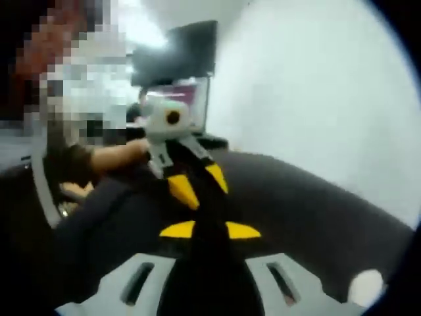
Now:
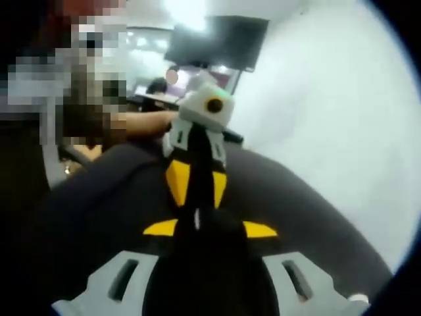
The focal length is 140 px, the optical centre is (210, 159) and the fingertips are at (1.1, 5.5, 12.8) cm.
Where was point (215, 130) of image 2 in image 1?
[186, 138]
